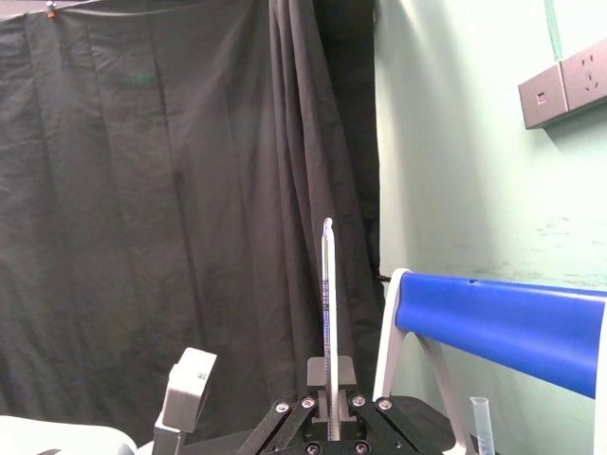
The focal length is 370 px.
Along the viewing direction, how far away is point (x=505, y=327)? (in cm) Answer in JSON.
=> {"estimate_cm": 31.3}
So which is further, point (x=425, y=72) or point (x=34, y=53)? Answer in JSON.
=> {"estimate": "point (x=34, y=53)"}
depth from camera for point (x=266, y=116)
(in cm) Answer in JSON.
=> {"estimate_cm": 115.6}
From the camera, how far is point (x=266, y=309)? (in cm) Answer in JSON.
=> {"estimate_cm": 110.7}
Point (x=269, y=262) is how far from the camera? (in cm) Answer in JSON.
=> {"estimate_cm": 110.4}
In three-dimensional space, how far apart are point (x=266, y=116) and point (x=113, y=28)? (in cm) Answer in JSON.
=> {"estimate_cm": 55.8}
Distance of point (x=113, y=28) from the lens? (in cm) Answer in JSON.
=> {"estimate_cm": 116.4}
